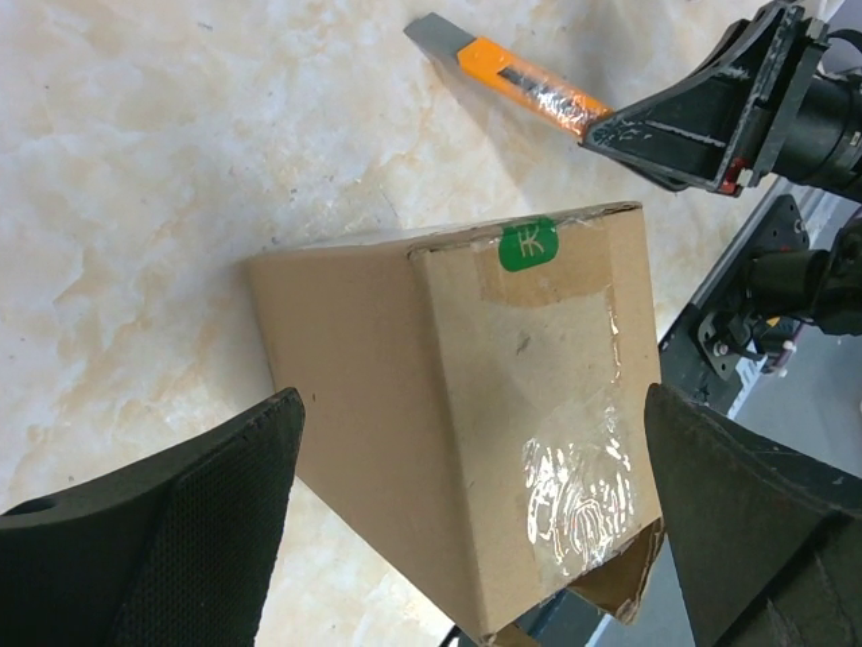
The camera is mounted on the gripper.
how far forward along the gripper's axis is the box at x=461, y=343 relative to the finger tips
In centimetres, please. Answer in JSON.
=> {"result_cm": 1.5}
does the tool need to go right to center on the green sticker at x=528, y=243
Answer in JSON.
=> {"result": true}
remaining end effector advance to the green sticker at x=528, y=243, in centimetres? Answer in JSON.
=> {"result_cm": 4.4}
